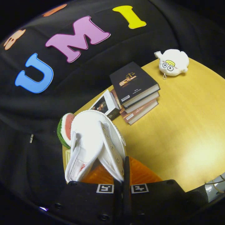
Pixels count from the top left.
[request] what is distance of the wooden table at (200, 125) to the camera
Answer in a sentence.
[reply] The depth of the wooden table at (200, 125) is 26.4 centimeters.
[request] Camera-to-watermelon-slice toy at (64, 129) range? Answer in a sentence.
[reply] Along the camera's viewing axis, the watermelon-slice toy at (64, 129) is 56.9 centimeters out.
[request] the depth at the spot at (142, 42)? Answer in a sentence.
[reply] The spot at (142, 42) appears at a camera distance of 56.1 centimeters.
